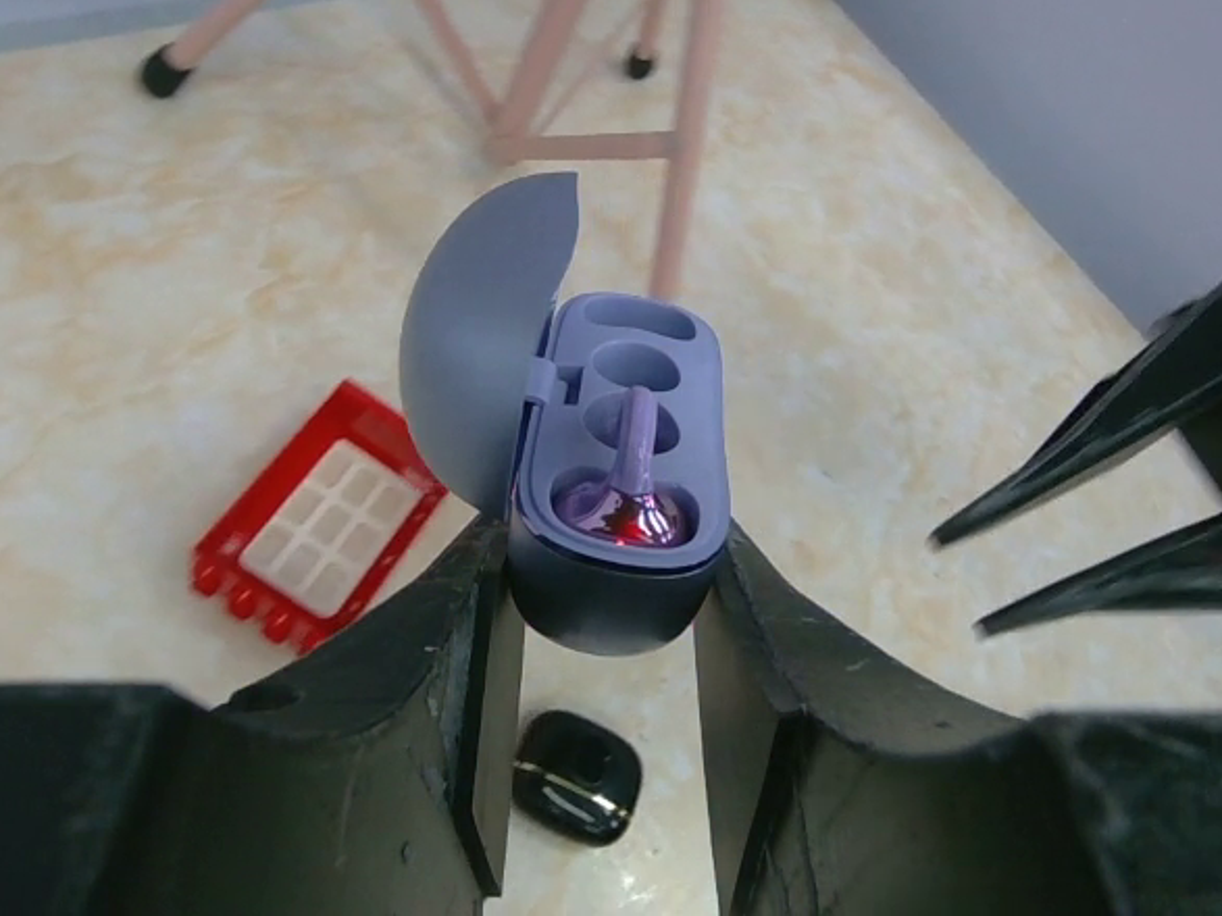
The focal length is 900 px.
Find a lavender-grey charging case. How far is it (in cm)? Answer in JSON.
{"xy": [521, 369], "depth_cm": 11.5}
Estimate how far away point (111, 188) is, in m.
0.419
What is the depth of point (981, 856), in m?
0.036
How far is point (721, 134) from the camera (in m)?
0.626
